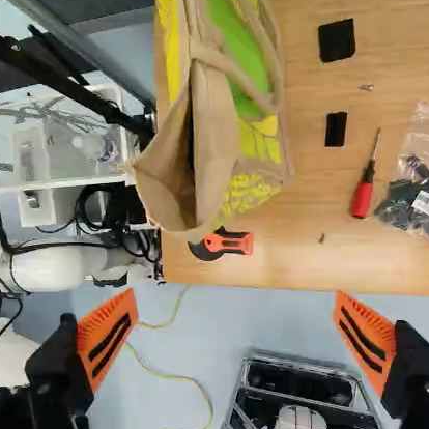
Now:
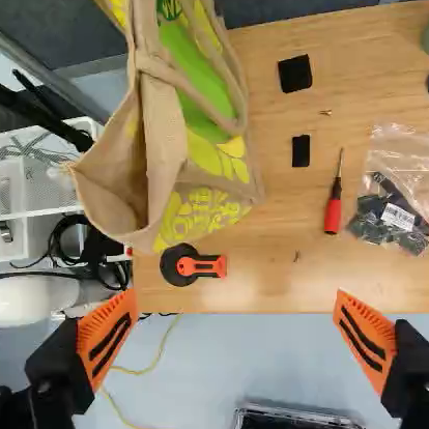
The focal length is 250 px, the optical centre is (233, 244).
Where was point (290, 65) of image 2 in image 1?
[332, 31]
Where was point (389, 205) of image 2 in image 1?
[421, 193]
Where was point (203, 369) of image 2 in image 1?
[216, 327]
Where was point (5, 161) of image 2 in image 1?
[24, 124]
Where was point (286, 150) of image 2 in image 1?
[320, 128]
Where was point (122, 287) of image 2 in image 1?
[144, 254]
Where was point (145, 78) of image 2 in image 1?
[197, 66]
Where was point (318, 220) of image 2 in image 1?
[347, 203]
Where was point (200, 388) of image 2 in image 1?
[212, 343]
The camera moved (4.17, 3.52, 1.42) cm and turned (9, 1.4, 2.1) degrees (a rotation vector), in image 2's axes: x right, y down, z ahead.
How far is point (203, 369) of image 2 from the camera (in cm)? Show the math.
Same point in image 1: (216, 327)
Lens distortion: small
Without the rotation = (216, 327) rotated by (-9, -1.4, -2.1) degrees = (212, 374)
Parallax in x = 212 - 203 = 9 px, too small to triangulate
Depth ≈ 116.0 cm
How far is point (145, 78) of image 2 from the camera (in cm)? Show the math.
Same point in image 1: (197, 66)
Lens distortion: small
Without the rotation = (197, 66) rotated by (-9, -1.4, -2.1) degrees = (189, 120)
Parallax in x = 189 - 145 = 44 px
Pixels from centre = 189 - 233 = -44 px
Depth = (focal length * move right - pixels from centre * move ahead) / parallax = (250 * 4.17 - (-44) * 1.42) / 44 = (1042.5 - (-62.48)) / 44 = 1104.98 / 44 = 25.1 cm
